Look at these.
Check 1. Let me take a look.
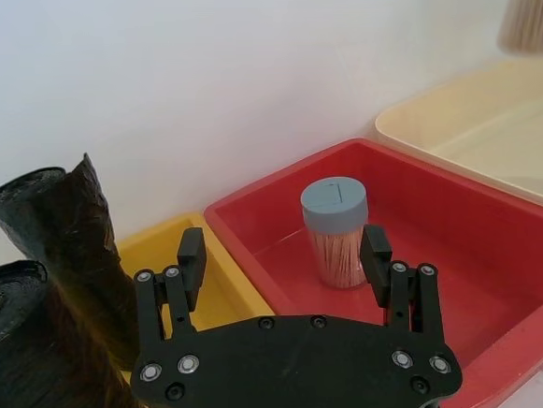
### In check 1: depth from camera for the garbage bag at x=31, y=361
Maybe 119 millimeters.

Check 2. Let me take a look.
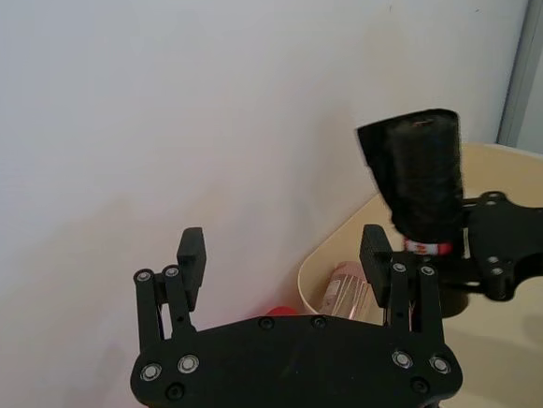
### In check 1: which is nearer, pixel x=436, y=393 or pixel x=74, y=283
Pretty sure it's pixel x=436, y=393.

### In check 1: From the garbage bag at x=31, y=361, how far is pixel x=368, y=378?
That's roughly 106 millimeters.

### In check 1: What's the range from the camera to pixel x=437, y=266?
321 millimeters, roughly.

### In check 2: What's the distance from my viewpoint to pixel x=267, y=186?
Approximately 317 millimeters.

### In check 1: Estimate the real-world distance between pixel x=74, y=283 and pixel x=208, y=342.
Looks like 162 millimeters.

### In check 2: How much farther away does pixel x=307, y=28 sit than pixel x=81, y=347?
60 millimeters farther.

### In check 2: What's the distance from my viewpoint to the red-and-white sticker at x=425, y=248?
242 millimeters or so.

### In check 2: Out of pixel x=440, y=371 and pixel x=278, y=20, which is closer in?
Pretty sure it's pixel x=440, y=371.

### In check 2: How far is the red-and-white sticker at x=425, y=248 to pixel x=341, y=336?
About 153 millimeters, straight-line.

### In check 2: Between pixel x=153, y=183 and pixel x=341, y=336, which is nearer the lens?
Going with pixel x=341, y=336.

